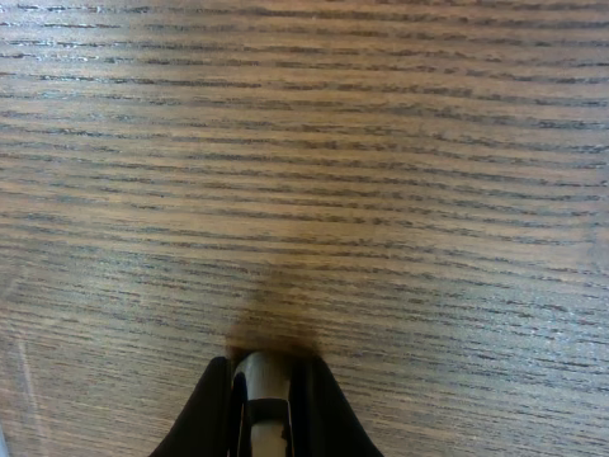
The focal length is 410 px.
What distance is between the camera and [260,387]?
0.251 ft

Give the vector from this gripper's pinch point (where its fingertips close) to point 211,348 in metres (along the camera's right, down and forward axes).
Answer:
(-0.014, -0.006, 0.002)

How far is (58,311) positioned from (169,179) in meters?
0.05

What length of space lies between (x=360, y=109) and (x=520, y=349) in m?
0.06

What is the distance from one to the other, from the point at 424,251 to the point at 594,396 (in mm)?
51

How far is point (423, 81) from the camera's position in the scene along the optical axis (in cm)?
7.1

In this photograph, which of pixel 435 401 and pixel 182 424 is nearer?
pixel 182 424

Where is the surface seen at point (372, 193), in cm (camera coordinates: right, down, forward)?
(1.3, -0.7, 7.9)

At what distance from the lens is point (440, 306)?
0.289ft

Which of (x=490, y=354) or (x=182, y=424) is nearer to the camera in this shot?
(x=182, y=424)

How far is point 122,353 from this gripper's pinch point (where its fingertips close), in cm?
3.8

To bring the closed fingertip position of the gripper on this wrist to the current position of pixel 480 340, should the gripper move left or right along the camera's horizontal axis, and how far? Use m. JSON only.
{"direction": "right", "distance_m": 0.046}

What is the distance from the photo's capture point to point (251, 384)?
7.7cm

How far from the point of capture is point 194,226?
8.4 centimetres

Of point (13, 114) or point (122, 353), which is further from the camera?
point (122, 353)

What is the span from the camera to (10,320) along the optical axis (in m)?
0.10

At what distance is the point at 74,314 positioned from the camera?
9.6 centimetres

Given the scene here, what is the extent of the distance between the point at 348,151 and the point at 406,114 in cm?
1.2

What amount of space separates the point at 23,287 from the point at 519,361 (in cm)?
11.5

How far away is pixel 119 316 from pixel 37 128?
46 mm

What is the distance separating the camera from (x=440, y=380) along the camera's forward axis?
0.313 ft

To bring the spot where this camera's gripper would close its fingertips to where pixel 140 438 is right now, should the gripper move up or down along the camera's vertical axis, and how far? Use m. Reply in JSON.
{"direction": "down", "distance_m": 0.025}

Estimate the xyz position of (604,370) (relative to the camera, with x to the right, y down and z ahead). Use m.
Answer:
(0.062, 0.030, 0.091)

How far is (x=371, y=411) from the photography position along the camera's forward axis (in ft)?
0.33

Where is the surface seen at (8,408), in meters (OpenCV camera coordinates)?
(-0.086, 0.052, 0.111)
